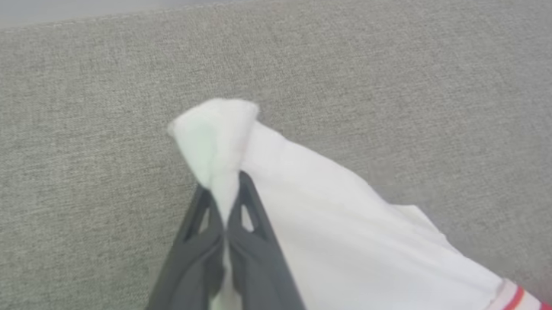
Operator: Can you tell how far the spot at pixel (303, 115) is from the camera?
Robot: About 205 mm.
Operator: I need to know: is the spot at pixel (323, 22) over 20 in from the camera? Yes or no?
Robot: No.
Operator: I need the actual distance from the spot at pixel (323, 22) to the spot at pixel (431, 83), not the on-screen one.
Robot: About 75 mm.
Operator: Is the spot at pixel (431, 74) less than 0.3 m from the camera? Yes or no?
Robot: Yes.
